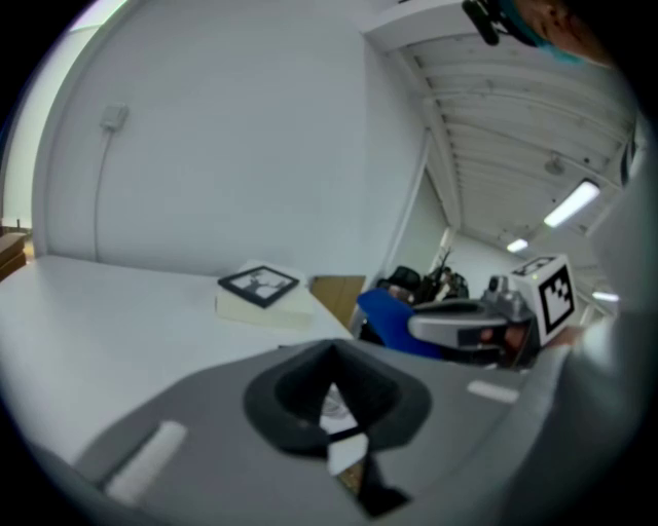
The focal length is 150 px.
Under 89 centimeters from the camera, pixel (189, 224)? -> Yes.
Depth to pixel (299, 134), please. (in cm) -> Approximately 56.1 centimeters.
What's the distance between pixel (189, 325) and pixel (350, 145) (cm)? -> Approximately 101.6 centimeters.
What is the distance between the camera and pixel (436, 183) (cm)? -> Approximately 190.4 centimeters.
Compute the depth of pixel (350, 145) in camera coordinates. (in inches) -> Approximately 29.1 inches.
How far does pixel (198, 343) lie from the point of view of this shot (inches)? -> Approximately 9.1 inches.
